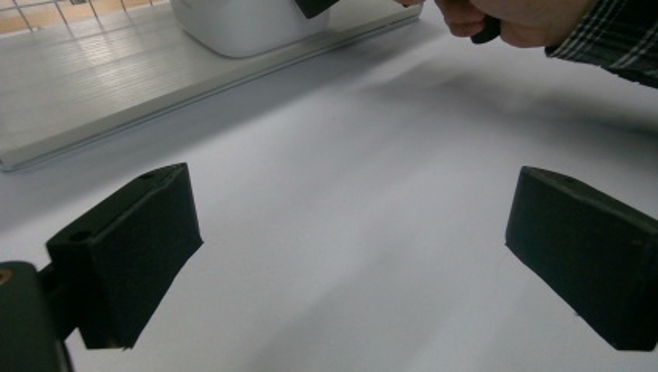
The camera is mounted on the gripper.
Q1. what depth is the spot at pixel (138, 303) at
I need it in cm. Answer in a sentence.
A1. The camera is separated from the spot at pixel (138, 303) by 7.0 cm.

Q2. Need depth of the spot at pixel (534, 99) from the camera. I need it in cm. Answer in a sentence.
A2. Seen from the camera, the spot at pixel (534, 99) lies at a depth of 28.2 cm.

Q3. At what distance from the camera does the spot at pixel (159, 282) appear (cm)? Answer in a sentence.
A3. The camera sees the spot at pixel (159, 282) at a depth of 7.7 cm.

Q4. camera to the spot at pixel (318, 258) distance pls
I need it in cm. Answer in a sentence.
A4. From the viewpoint of this photo, the spot at pixel (318, 258) is 17.2 cm away.

